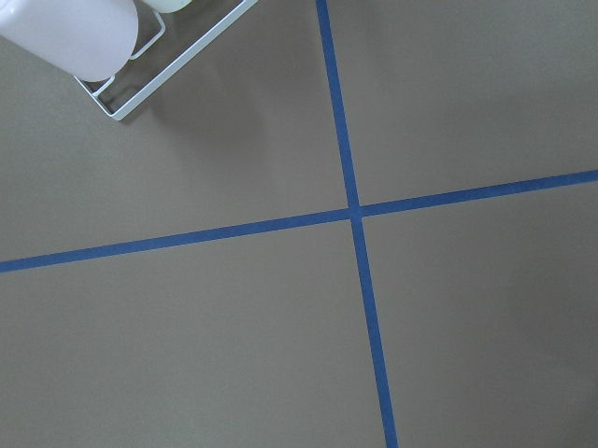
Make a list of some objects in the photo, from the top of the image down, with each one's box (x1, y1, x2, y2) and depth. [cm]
white cup: [0, 0, 138, 81]; 29.6 cm
white dish rack: [76, 0, 258, 120]; 41.1 cm

